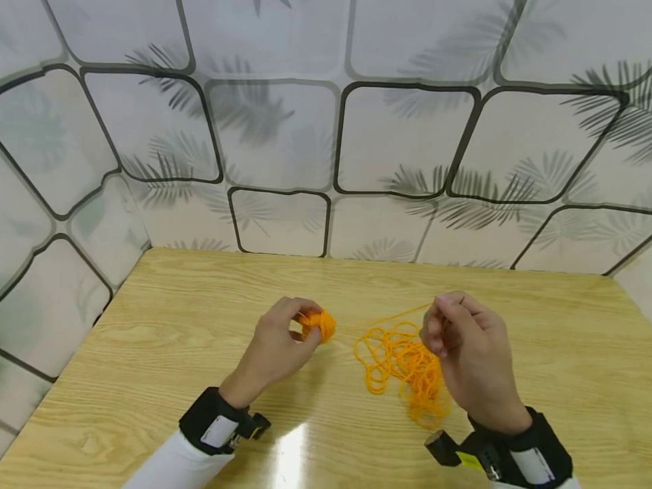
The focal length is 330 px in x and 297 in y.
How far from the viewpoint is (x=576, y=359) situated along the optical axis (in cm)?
56.4

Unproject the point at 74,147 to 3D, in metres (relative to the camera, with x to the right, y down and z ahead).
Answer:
(-0.382, -0.163, 0.473)

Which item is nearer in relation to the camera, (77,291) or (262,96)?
(262,96)

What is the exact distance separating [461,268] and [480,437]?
0.445 m

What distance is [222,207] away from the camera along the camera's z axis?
0.615m

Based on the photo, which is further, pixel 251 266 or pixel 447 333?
pixel 251 266

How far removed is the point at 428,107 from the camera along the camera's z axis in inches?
18.54

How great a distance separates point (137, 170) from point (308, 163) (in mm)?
297

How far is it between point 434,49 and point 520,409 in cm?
45.0

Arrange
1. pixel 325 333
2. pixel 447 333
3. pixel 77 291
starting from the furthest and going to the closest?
pixel 77 291 → pixel 325 333 → pixel 447 333

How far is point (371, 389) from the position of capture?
502mm

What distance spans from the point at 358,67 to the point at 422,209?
288 millimetres

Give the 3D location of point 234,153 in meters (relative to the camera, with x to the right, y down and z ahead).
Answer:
(-0.151, -0.166, 0.527)

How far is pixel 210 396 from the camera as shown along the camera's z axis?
0.356 m

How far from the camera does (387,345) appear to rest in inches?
22.02

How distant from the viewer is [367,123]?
0.489 m

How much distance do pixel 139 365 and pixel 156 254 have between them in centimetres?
27.7

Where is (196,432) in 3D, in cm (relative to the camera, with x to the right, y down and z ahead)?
(-13.5, 21.8, 33.3)

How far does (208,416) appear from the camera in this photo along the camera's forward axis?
343 millimetres

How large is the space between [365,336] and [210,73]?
50.9 cm

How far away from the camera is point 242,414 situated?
0.362m

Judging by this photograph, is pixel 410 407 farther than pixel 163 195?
No

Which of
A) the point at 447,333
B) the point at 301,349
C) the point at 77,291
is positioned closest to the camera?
the point at 447,333
